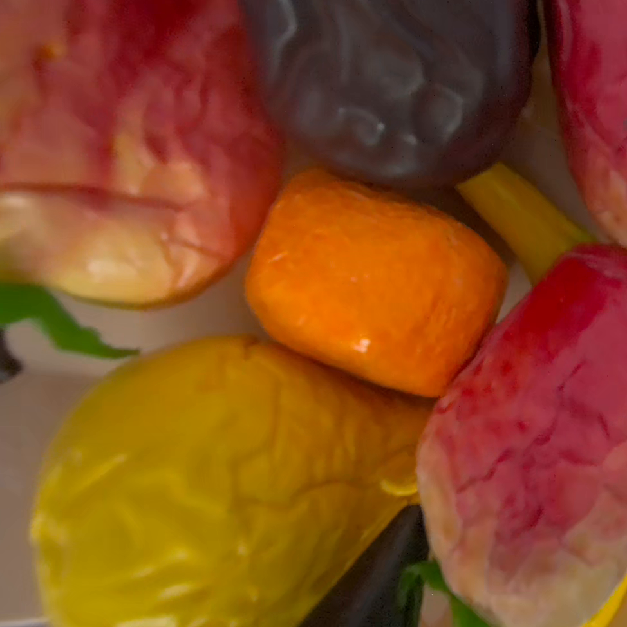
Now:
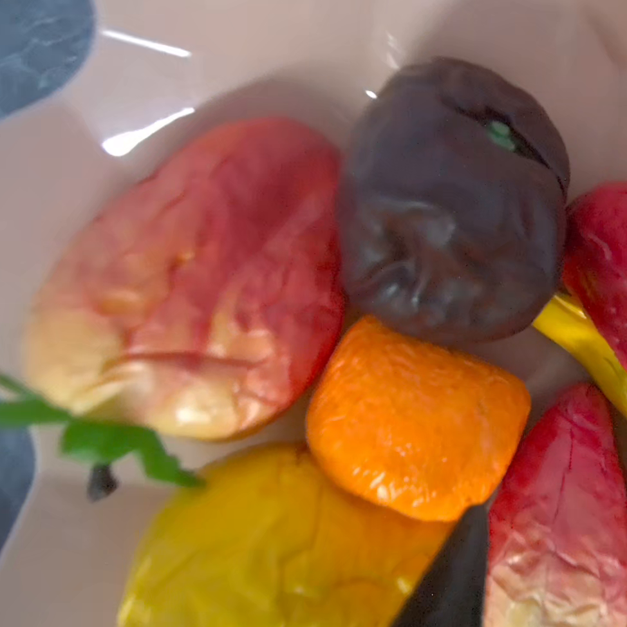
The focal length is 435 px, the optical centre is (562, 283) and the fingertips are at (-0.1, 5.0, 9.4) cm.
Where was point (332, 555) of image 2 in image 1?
[298, 455]
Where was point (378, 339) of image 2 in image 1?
[325, 178]
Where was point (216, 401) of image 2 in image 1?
[140, 251]
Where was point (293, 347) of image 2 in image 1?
[230, 186]
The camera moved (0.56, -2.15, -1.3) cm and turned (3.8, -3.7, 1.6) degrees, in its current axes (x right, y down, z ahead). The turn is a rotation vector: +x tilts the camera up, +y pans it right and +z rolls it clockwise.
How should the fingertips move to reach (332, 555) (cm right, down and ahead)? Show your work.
In image 1: (298, 455)
Lens distortion: small, but non-square pixels can throw off triangulation
Estimated depth ≈ 9.5 cm
Right of the camera ≈ -5.1 cm
Down from the camera ≈ 5.6 cm
From the fingertips = (right, down, depth) - fingertips = (-5.1, 5.6, 9.5) - (-0.1, 5.0, 9.4) = (-5.0, 0.6, 0.1) cm
Is that point where the fingertips would close? maybe
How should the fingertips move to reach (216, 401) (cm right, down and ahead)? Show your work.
In image 1: (140, 251)
Lens distortion: small
With the camera's turn undone = (140, 251) rotated by (-3.8, 3.7, -1.6) degrees = (192, 292)
Shift in y = 292 - 401 = -109 px
Pixels from centre = 292 - 283 = 9 px
Depth = (focal length · move down - pixels from centre · move ahead) / shift = (435 · (-2.15) - 9 · (-1.3)) / (-109) = (-935.25 - (-11.7)) / (-109) = -923.55 / (-109) = 8.5 cm
Right of the camera = (x - centre x) · depth / focal length = (216 - 562) · 8.5 / 435 = -6.8 cm
Down from the camera = (y - centre y) · depth / focal length = (401 - 283) · 8.5 / 435 = 2.3 cm
From the fingertips = (right, down, depth) - fingertips = (-6.8, 2.3, 8.5) - (-0.1, 5.0, 9.4) = (-6.7, -2.7, -0.9) cm
Is that point where the fingertips would close? no
